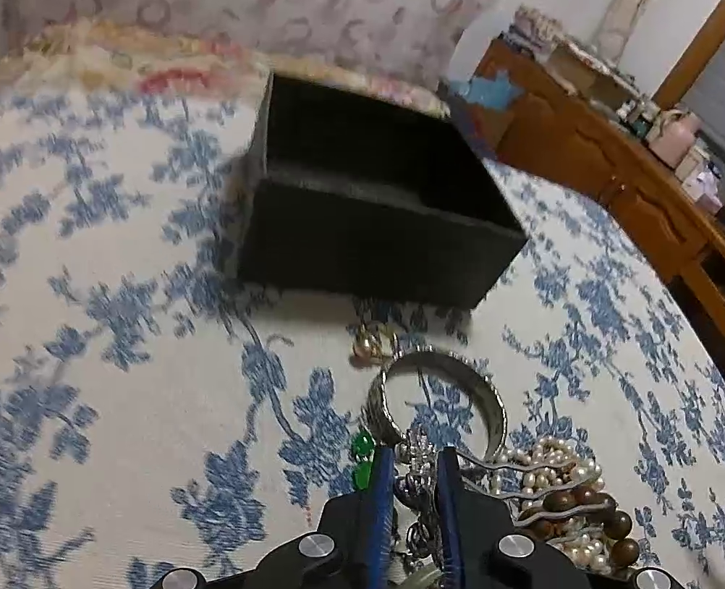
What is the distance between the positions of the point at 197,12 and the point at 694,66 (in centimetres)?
215.9

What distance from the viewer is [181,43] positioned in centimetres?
108.1

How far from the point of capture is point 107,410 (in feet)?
0.443

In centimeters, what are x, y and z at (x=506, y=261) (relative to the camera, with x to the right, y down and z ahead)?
(7.0, -1.7, 21.0)

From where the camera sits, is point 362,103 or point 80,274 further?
point 362,103

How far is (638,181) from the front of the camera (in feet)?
4.128

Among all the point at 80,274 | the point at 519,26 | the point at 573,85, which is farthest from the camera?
the point at 519,26

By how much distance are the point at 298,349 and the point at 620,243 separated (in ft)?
1.286

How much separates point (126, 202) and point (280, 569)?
20.3 centimetres

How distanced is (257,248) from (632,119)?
1.931 m

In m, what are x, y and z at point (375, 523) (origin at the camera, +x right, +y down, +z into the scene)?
(0.002, 0.047, 0.083)

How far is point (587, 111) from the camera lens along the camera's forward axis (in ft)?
4.759

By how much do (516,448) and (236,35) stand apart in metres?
2.077

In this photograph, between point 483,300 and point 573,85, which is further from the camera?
point 573,85

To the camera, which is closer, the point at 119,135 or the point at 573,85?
the point at 119,135

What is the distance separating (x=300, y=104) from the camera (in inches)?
10.10

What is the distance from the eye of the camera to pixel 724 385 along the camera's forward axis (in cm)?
31.4

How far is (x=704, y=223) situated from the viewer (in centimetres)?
103.5

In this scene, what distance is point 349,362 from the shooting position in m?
0.188

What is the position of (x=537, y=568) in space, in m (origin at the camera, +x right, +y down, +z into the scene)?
(0.030, 0.047, 0.062)

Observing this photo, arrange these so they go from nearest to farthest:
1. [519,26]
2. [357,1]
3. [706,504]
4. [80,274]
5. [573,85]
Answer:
[80,274], [706,504], [573,85], [357,1], [519,26]

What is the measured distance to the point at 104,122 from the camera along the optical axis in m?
0.251

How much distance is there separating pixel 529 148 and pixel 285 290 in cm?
180.7
